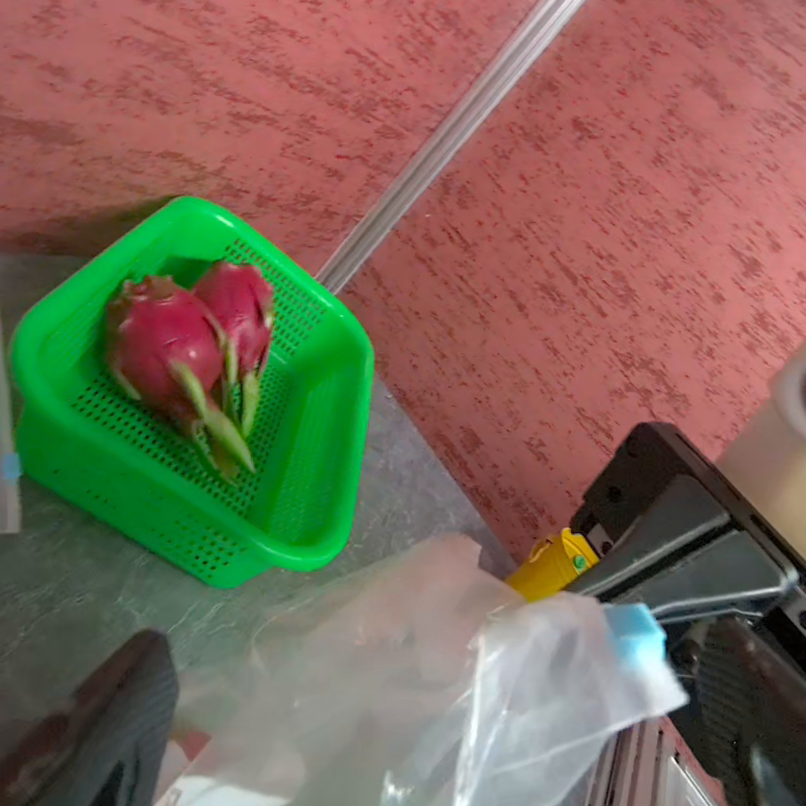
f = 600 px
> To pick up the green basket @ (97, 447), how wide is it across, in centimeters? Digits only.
26.8
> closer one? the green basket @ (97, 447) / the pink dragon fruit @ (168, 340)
green basket
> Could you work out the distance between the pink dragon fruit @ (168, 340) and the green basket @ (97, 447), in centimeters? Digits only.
14.2
